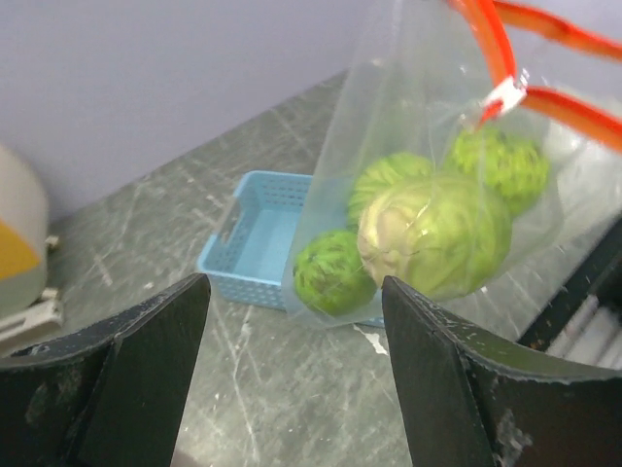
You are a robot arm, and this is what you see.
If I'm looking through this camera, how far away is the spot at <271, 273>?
586 millimeters

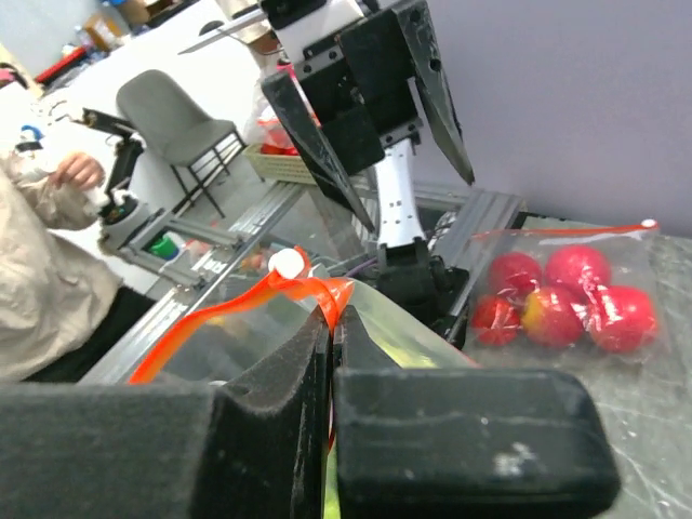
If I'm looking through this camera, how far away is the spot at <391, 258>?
547 millimeters

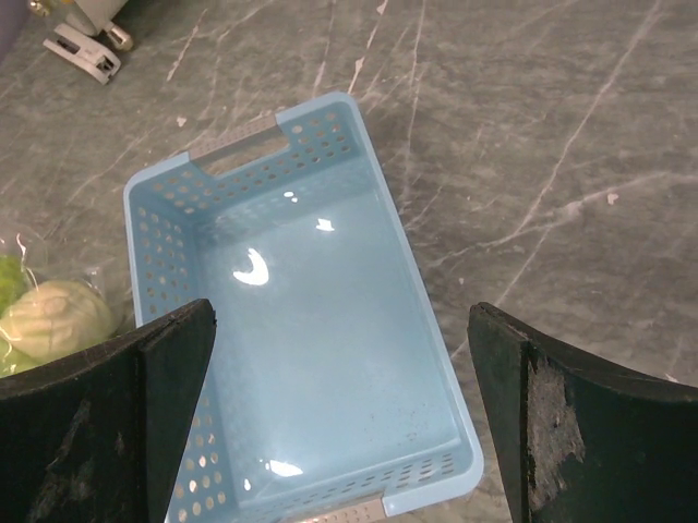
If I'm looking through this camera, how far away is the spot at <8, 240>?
484 millimeters

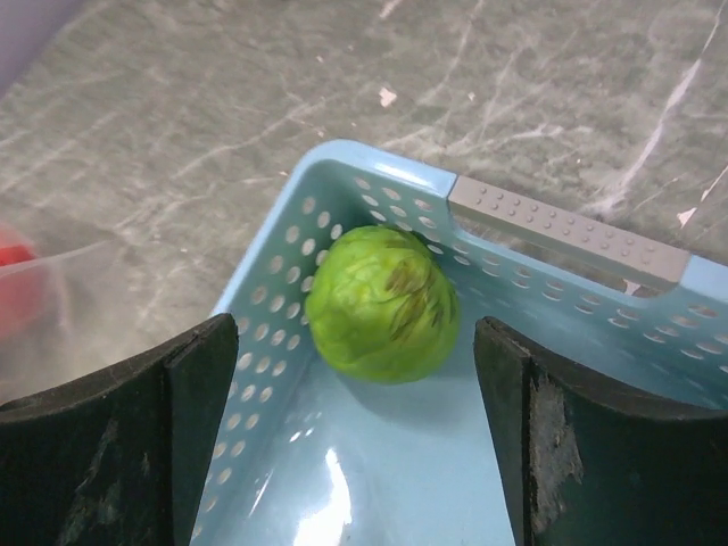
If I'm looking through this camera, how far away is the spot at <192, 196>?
306 millimeters

